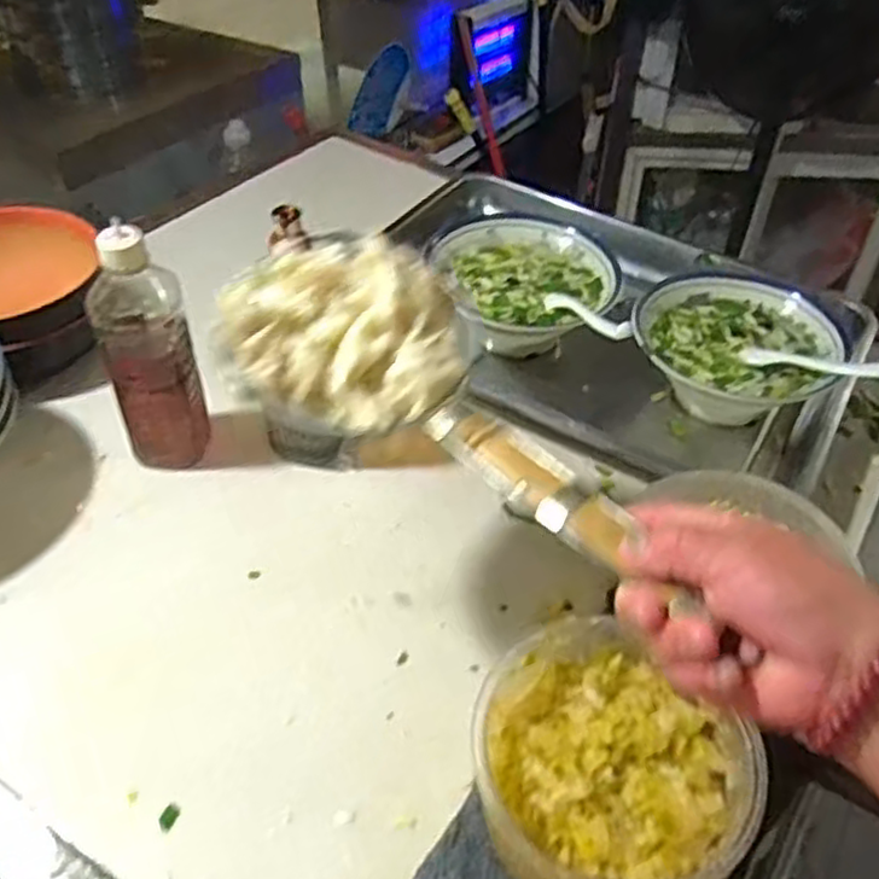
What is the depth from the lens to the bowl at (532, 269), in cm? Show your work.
Opposite edges: (476, 335), (611, 254)
True size parallel to the image plane ≈ 16.3 cm
Apparent size = √((611 - 476)² + (335 - 254)²) = 157 px
Focal length ≈ 840 px
Depth = focal length × true size / apparent size = 840 × 16.3 / 157 = 87.2 cm
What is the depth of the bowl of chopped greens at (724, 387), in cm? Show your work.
Opposite edges: (638, 347), (851, 347)
True size parallel to the image plane ≈ 20.3 cm
Apparent size = 851 - 638 = 213 px
Depth = focal length × true size / apparent size = 840 × 20.3 / 213 = 80.1 cm
